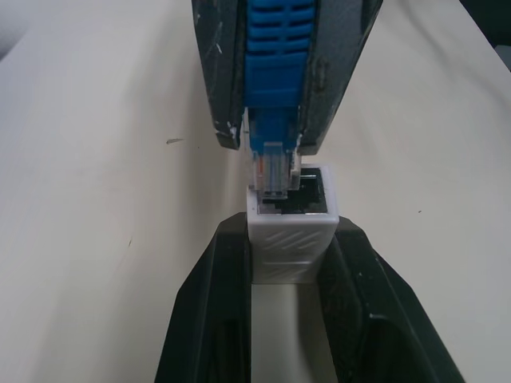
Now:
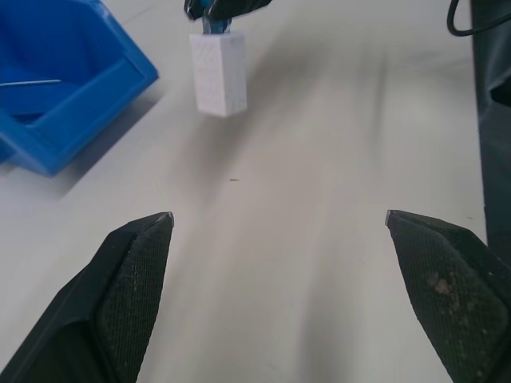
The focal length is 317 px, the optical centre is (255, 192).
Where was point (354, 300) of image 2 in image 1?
[438, 276]
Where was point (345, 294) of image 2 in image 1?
[420, 271]
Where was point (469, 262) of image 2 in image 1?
on the gripper
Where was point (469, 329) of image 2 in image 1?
on the gripper
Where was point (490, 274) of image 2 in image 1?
on the gripper
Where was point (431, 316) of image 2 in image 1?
on the gripper
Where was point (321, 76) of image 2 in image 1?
out of view
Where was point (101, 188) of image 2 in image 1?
out of view
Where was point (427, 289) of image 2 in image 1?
on the gripper
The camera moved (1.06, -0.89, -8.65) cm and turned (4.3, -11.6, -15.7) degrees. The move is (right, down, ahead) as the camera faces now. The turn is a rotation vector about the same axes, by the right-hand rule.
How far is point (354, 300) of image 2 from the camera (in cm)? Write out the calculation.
Same point in image 1: (438, 276)
Lens distortion: small
Without the rotation = (438, 276) rotated by (-4.3, 11.6, 15.7) degrees = (502, 382)
Parallax in x = 502 - 354 = 148 px
Pixels from centre = 502 - 255 = 247 px
Depth = (focal length · move right - pixels from centre · move ahead) / parallax = (317 · 1.06 - 247 · (-8.65)) / 148 = (336.02 - (-2136.55)) / 148 = 2472.57 / 148 = 16.7 cm
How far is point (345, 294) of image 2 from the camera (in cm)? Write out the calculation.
Same point in image 1: (420, 271)
Lens distortion: small
Without the rotation = (420, 271) rotated by (-4.3, 11.6, 15.7) degrees = (481, 368)
Parallax in x = 481 - 345 = 136 px
Pixels from centre = 481 - 255 = 226 px
Depth = (focal length · move right - pixels from centre · move ahead) / parallax = (317 · 1.06 - 226 · (-8.65)) / 136 = (336.02 - (-1954.9)) / 136 = 2290.92 / 136 = 16.8 cm
